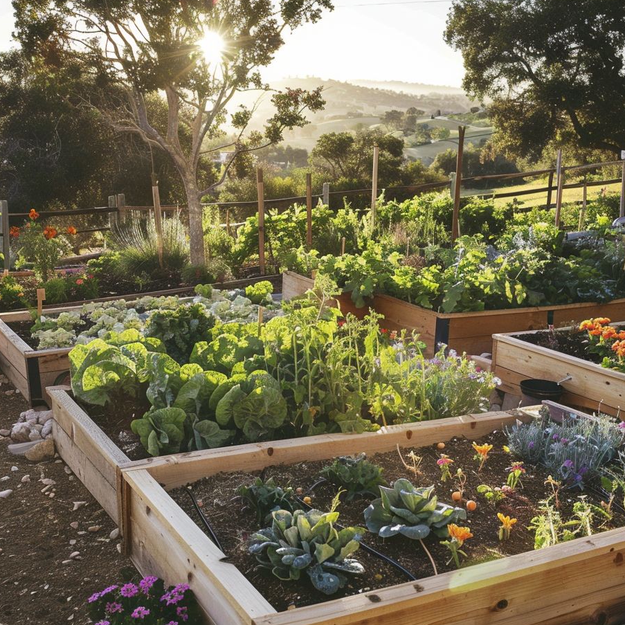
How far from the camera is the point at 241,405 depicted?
3.31 m

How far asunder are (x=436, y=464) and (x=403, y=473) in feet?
0.64

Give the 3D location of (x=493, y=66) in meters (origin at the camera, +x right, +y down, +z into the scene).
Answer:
(5.52, -7.51, 21.92)

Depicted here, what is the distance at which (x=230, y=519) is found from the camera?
2.68 metres

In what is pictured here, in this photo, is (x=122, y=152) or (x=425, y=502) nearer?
(x=425, y=502)

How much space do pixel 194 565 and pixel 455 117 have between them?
3153 cm

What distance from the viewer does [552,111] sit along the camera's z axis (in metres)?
21.7

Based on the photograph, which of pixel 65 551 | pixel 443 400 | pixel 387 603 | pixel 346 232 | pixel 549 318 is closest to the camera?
pixel 387 603

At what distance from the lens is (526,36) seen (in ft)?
68.3

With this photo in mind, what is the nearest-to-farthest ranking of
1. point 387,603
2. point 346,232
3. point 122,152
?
point 387,603, point 346,232, point 122,152

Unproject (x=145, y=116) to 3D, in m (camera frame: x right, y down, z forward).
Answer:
(-2.44, -2.86, 10.47)

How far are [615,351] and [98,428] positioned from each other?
9.73 ft

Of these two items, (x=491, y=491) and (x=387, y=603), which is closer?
(x=387, y=603)

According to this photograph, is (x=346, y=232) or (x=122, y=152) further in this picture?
(x=122, y=152)

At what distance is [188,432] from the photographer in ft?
11.3

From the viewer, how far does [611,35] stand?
2059 centimetres

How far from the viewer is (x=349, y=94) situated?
45.9 m

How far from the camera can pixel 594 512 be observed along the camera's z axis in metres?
2.81

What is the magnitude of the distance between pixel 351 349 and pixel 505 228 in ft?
23.0

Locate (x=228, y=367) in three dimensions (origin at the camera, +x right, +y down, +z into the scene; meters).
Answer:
(-0.44, 0.29, 3.74)

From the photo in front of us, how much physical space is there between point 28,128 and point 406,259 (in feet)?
49.0

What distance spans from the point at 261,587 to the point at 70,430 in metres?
1.96

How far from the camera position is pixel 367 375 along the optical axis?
4117 millimetres
